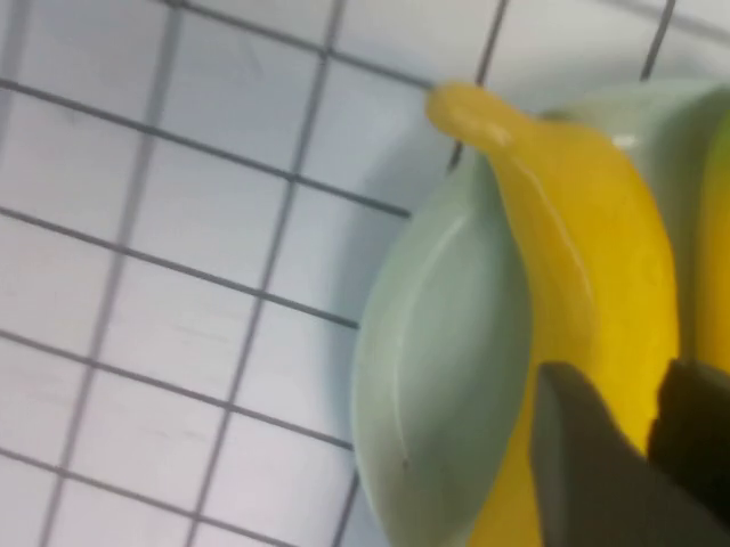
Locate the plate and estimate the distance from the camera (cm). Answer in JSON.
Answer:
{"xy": [440, 342], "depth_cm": 24.4}

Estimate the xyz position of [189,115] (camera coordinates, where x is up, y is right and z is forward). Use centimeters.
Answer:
(6.2, -6.2, 24.7)

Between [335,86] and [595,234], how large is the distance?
108 mm

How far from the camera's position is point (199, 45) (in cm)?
24.5

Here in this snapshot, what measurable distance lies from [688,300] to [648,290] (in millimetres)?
47

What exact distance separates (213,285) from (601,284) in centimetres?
13.5

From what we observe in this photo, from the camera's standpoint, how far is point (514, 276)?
24.2 cm

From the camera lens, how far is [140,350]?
254 mm

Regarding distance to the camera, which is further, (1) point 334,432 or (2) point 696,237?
(1) point 334,432

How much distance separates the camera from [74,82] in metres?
0.248

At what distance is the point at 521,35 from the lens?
235 mm

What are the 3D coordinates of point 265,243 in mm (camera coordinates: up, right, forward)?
(16, -35, 250)

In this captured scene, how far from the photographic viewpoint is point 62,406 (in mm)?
255

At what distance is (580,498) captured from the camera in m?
0.075

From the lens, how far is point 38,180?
0.825ft
